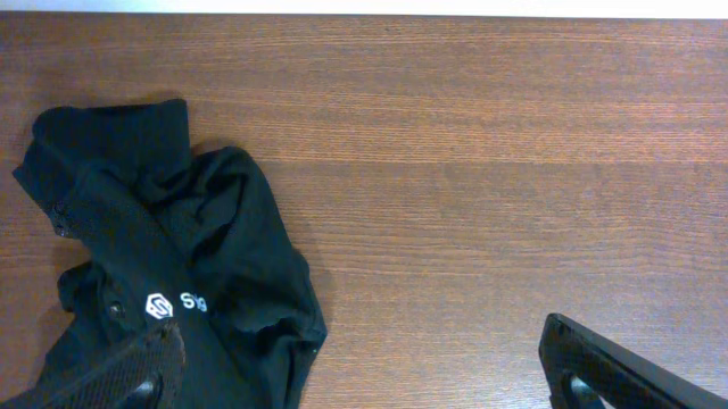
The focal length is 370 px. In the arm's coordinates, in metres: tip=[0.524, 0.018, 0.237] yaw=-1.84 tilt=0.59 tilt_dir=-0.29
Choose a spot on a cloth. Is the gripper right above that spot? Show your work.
Cloth: pixel (171, 214)
Going straight down, the gripper lands at: (360, 276)
Gap right in the picture ≈ -0.148 m
Gap up in the picture ≈ 0.051 m
Picture right, in the arm's axes = (cos(yaw), sin(yaw)) = (cos(-1.84), sin(-1.84)) = (-0.266, -0.964)
Picture up, in the arm's axes = (-sin(yaw), cos(yaw)) = (0.964, -0.266)
Move = gap right × picture right + gap up × picture up = -0.148 × (-0.266, -0.964) + 0.051 × (0.964, -0.266) = (0.089, 0.129) m
Target = tip + move = (0.524, 0.018) + (0.089, 0.129) = (0.613, 0.147) m
Length of the move = √(0.089² + 0.129²) = 0.157 m
Lined up (within 0.02 m)? 0.157 ≥ 0.02, so no
